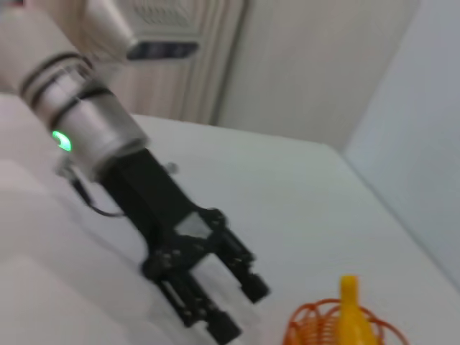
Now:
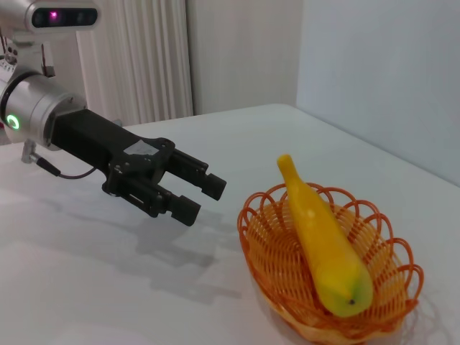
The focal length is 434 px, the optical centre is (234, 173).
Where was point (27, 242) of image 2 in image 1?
[26, 257]
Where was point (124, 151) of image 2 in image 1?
[176, 228]
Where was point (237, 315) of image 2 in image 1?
out of view
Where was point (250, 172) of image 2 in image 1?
[283, 234]
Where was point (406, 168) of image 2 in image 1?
[444, 289]
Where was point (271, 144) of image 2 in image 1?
[310, 199]
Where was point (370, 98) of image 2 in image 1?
[432, 193]
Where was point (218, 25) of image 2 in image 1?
[283, 13]
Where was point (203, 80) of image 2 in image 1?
[244, 59]
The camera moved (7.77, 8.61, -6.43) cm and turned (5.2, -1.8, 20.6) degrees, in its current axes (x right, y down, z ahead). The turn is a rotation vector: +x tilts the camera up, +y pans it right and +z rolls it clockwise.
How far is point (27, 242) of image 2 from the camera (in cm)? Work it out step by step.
In image 1: (26, 257)
Lens distortion: small
With the camera's turn undone = (26, 257) rotated by (-5.2, 1.8, -20.6) degrees = (87, 364)
Disparity in y = 364 - 242 = 122 px
Pixels from centre = 364 - 173 = 191 px
Depth = (focal length * move down - pixels from centre * move ahead) / disparity = (434 * 8.61 - 191 * (-6.43)) / 122 = (3736.74 - (-1228.13)) / 122 = 4964.87 / 122 = 40.7 cm
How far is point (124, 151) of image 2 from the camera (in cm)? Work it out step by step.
In image 1: (176, 228)
Lens distortion: small
With the camera's turn undone = (176, 228) rotated by (-5.2, 1.8, -20.6) degrees = (219, 282)
Disparity in y = 282 - 151 = 131 px
Pixels from centre = 282 - 173 = 109 px
Depth = (focal length * move down - pixels from centre * move ahead) / disparity = (434 * 8.61 - 109 * (-6.43)) / 131 = (3736.74 - (-700.87)) / 131 = 4437.61 / 131 = 33.9 cm
